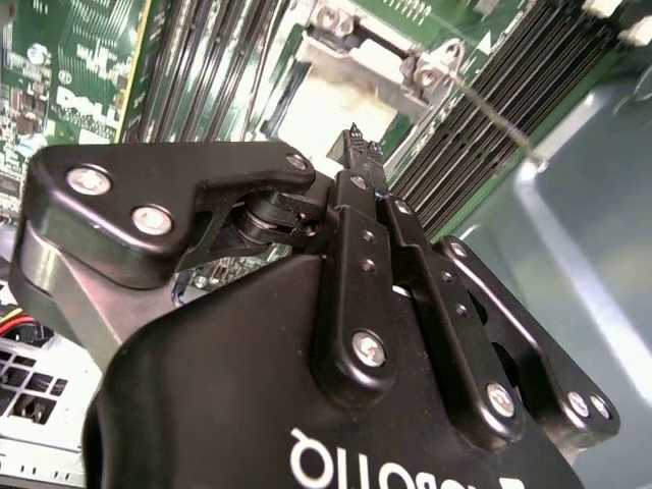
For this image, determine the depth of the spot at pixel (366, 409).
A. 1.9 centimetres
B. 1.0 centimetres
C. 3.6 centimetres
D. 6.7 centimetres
D

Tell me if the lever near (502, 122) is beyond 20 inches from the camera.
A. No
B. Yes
A

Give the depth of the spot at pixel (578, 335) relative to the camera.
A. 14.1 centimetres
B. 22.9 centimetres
A

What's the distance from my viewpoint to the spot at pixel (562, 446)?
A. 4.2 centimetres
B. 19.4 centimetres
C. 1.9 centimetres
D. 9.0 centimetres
D

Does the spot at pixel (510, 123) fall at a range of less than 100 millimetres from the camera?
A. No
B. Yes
A

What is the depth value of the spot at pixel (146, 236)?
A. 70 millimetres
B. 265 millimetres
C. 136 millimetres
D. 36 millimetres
A

